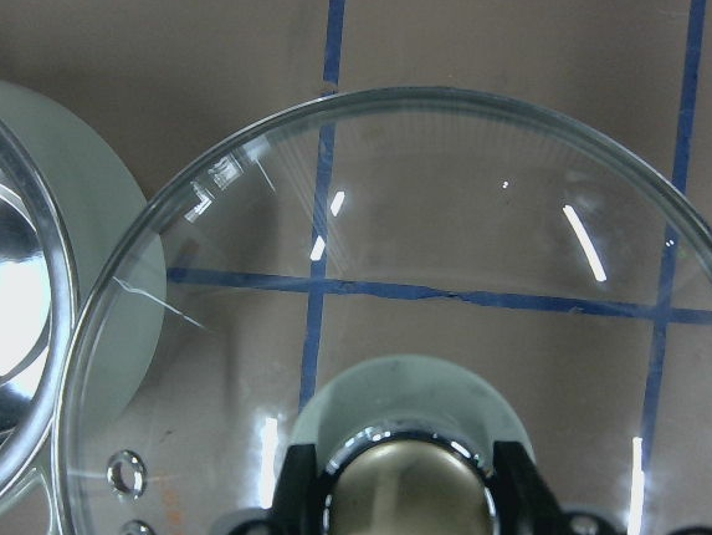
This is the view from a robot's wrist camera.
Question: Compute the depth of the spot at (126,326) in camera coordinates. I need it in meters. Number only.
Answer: 0.217

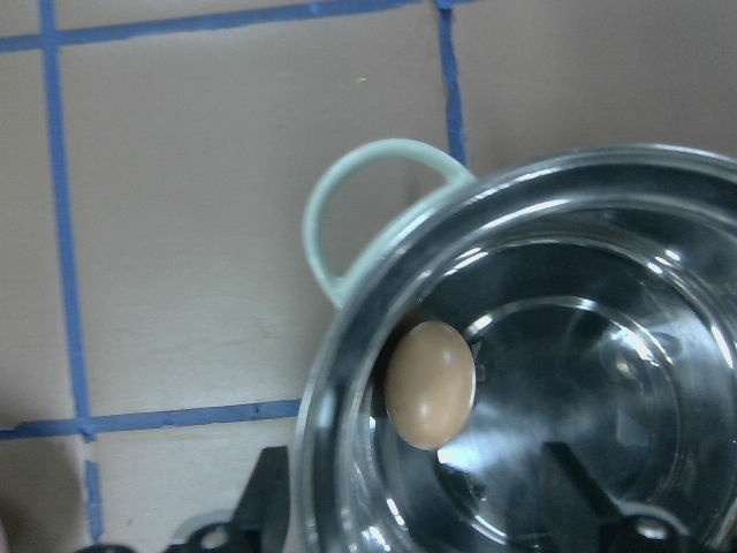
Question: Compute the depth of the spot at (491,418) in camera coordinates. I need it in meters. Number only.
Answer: 0.282

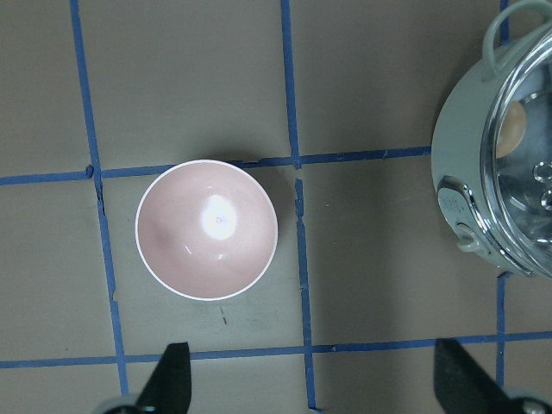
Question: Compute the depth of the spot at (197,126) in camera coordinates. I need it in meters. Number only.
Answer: 0.466

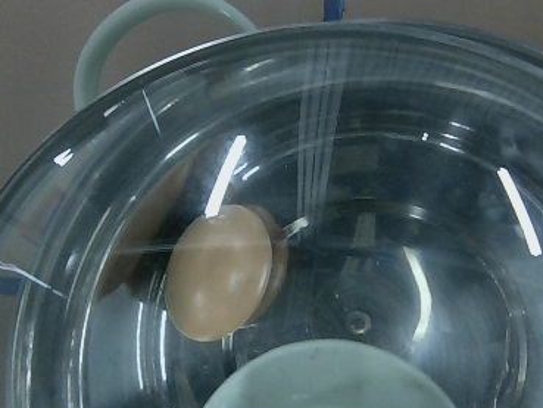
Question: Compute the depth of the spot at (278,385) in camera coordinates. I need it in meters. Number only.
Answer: 0.165

